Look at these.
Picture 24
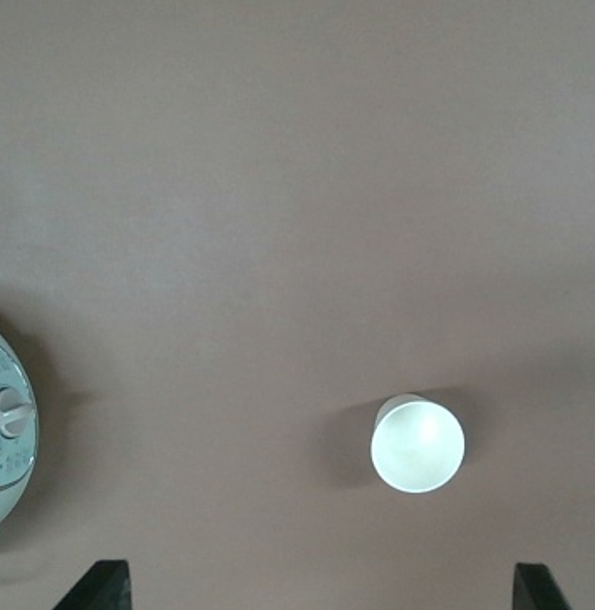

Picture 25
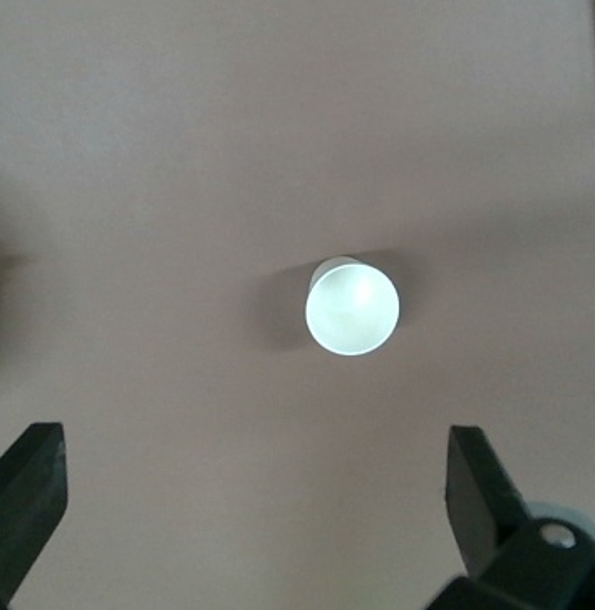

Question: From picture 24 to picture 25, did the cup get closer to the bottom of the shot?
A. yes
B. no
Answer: B.

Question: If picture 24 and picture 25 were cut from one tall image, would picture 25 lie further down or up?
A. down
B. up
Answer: A.

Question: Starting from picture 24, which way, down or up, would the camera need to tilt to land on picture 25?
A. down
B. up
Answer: A.

